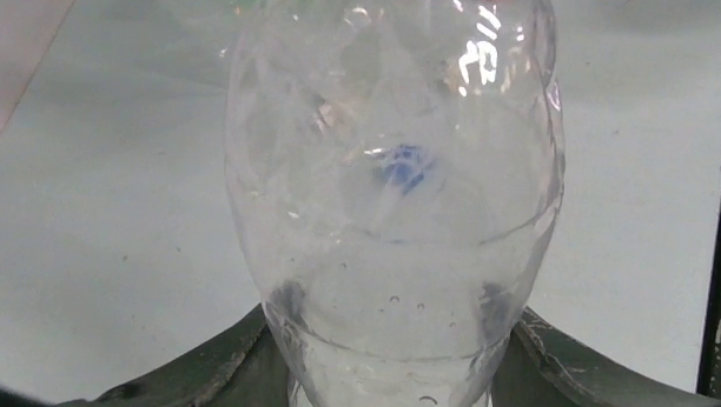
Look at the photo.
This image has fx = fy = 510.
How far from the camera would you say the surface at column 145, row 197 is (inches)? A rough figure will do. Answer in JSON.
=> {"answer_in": 19}
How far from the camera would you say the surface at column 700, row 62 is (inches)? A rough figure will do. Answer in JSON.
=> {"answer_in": 14}
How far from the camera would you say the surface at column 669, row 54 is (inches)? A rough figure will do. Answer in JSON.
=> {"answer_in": 14}
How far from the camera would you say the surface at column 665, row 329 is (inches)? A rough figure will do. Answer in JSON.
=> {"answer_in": 11}
